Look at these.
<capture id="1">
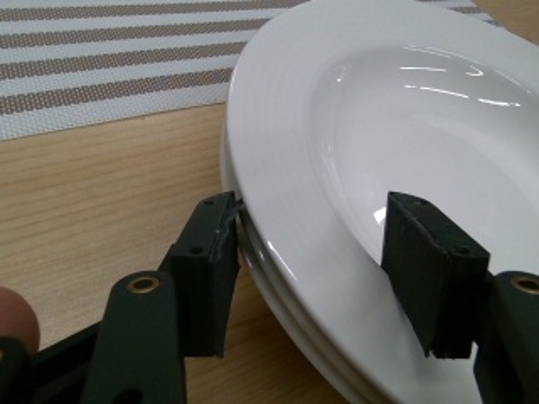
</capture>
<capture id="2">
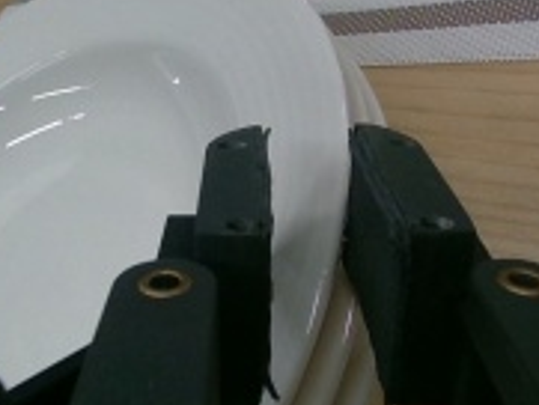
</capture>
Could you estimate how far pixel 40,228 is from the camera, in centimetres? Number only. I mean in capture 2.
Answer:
20.8
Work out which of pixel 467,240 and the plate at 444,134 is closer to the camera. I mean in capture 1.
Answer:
pixel 467,240
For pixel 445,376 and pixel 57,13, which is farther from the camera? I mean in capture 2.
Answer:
pixel 57,13
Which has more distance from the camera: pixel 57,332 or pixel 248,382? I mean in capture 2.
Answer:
pixel 57,332
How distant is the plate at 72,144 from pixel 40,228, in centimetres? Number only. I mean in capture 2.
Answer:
2.9
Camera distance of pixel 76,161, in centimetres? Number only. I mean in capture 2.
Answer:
20.9
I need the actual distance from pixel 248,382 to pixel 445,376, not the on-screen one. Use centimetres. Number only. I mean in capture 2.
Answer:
2.3
